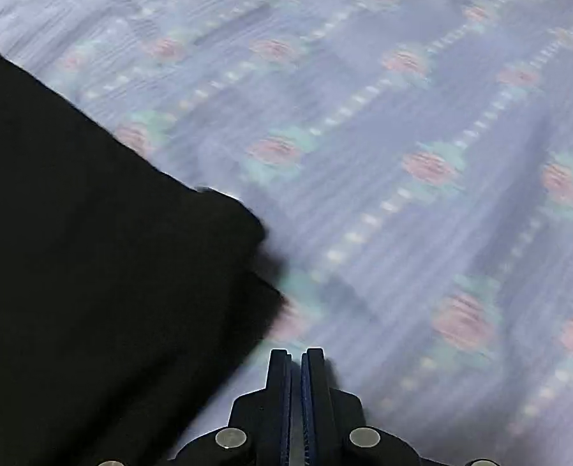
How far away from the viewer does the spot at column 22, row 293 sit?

5.2 inches.

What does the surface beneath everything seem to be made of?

It seems to be made of fabric.

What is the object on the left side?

It looks like a piece of dark, folded cloth, possibly a garment.

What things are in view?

dark cloth, floral fabric, black gripper

